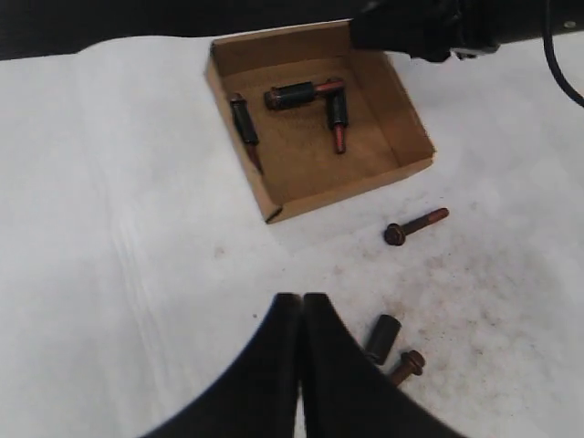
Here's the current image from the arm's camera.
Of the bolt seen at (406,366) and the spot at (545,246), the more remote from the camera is the spot at (545,246).
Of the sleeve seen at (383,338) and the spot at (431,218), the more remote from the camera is the spot at (431,218).
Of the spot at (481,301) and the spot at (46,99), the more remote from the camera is the spot at (481,301).
